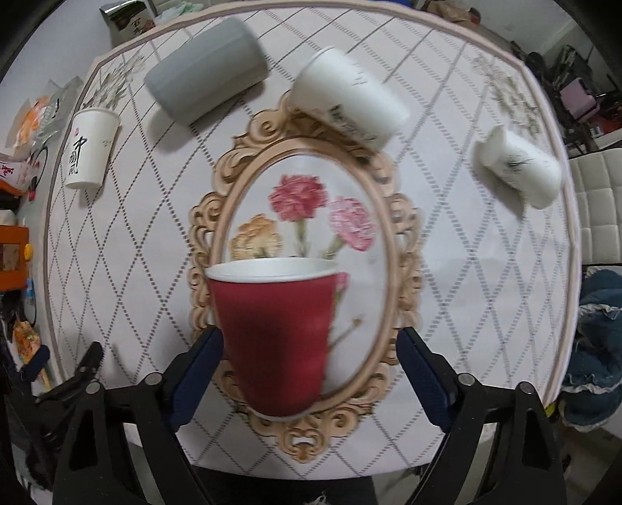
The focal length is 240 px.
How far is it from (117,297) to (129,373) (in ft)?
0.311

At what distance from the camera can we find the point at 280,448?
0.207 m

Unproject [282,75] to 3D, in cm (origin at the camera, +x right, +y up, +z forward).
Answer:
(-3.0, 20.9, 20.3)

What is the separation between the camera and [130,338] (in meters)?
0.207

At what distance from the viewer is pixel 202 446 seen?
0.207 meters

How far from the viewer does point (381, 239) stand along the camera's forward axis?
206mm

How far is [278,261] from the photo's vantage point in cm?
19.3

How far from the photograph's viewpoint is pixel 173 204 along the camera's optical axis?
0.205 metres

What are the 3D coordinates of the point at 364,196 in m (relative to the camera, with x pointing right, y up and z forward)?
(0.050, 0.061, 0.206)

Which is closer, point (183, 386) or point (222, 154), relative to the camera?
point (183, 386)

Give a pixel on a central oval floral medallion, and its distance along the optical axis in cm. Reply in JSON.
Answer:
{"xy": [306, 232], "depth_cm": 20.6}

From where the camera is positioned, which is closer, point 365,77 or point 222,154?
point 365,77

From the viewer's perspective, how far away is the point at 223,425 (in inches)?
8.15

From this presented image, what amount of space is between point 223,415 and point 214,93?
1.050 feet

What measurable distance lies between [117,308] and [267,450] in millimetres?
233

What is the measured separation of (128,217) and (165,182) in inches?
2.34

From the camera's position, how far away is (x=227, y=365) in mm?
208
